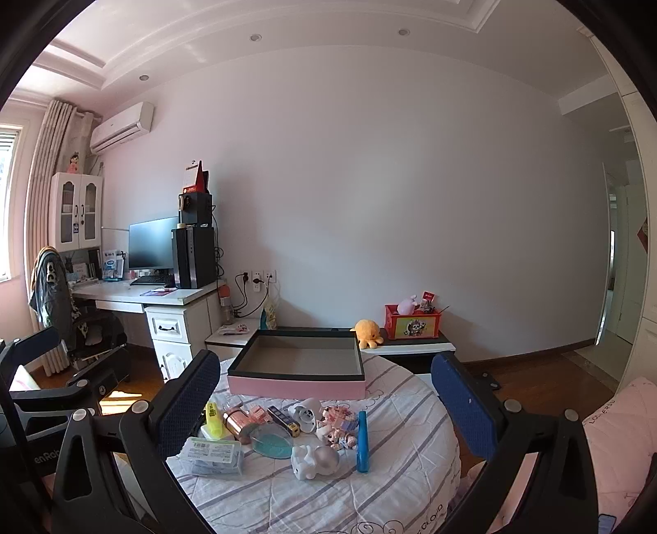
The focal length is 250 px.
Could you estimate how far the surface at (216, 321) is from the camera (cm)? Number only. 150.5
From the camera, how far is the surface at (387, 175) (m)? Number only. 1.524
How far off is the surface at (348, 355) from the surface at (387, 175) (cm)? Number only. 130.1
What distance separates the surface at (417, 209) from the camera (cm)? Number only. 154.6
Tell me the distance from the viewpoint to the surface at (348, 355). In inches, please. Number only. 25.6
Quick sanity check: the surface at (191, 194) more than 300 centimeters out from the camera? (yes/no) no
